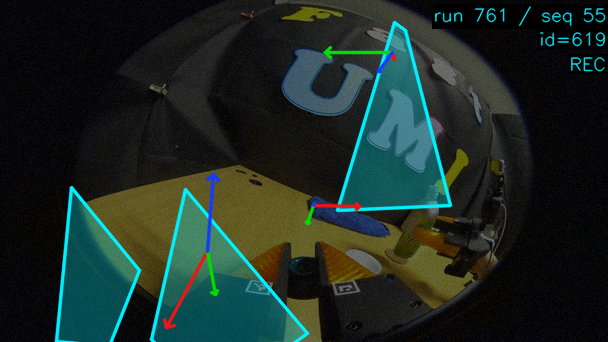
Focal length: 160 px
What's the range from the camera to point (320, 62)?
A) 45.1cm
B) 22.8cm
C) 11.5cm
A) 45.1cm
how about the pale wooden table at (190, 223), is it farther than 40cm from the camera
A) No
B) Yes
A) No
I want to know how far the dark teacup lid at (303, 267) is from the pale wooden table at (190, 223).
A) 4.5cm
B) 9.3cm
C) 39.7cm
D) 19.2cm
D) 19.2cm
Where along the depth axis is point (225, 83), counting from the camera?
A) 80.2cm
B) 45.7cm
B) 45.7cm
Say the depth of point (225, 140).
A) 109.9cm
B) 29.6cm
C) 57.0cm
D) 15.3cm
C) 57.0cm
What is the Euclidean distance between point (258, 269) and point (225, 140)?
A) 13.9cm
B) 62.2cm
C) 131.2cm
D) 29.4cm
B) 62.2cm
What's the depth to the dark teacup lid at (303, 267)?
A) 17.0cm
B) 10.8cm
B) 10.8cm
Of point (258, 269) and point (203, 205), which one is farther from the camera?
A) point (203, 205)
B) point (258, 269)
A) point (203, 205)
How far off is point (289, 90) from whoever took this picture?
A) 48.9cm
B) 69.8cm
A) 48.9cm
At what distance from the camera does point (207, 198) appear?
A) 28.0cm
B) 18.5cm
A) 28.0cm
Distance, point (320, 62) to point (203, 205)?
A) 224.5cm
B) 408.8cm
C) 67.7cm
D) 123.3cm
C) 67.7cm
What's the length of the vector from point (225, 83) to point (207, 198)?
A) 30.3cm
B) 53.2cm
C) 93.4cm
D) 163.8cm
B) 53.2cm
